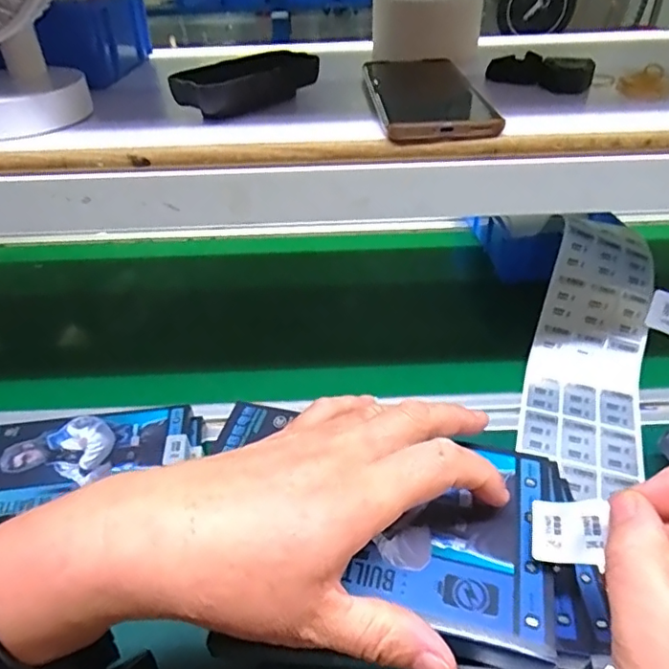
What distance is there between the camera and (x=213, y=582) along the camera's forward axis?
186mm

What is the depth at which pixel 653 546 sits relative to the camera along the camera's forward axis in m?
0.193

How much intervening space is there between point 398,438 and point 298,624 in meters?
0.082

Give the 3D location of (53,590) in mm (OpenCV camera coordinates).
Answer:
(-94, 85, 183)

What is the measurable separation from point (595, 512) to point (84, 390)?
45.7 cm

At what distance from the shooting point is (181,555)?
18.7cm

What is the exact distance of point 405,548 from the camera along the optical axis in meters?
0.237

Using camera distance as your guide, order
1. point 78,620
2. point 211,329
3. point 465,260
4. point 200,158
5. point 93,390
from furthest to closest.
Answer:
point 465,260 > point 211,329 > point 93,390 > point 200,158 > point 78,620

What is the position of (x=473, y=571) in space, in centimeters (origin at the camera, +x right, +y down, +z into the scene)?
(5.7, 9.8, 22.7)

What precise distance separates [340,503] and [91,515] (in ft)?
0.293

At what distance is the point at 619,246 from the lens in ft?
1.705

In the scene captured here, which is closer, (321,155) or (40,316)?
(321,155)

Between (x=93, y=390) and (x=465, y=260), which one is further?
(x=465, y=260)

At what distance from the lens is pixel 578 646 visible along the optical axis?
0.221 metres

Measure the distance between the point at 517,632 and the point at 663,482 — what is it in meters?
0.081

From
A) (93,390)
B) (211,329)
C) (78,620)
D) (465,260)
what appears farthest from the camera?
(465,260)

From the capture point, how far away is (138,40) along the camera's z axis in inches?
20.81

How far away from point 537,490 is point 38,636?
0.693 feet

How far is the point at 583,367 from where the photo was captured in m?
0.498

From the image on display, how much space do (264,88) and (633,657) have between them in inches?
15.21

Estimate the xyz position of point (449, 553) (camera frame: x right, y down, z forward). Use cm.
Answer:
(4.9, 9.3, 23.4)

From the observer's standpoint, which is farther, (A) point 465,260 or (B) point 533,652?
(A) point 465,260

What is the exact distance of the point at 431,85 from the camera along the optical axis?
47.3 cm
